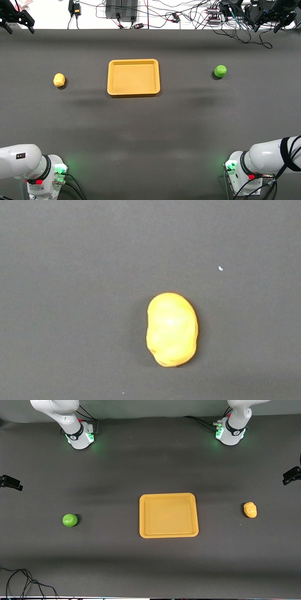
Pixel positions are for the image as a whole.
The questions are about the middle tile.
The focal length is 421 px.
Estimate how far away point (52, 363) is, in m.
0.578
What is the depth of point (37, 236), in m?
0.552
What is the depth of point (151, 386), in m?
0.578
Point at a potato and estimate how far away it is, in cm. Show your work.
Location: (172, 330)
Endpoints: (172, 292), (172, 367)
Apparent size = 367 - 292 = 75 px
Actual size ≈ 9.3 cm
Distance from the camera = focal length · actual size / apparent size = 421 · 9.3 / 75 = 52.2 cm
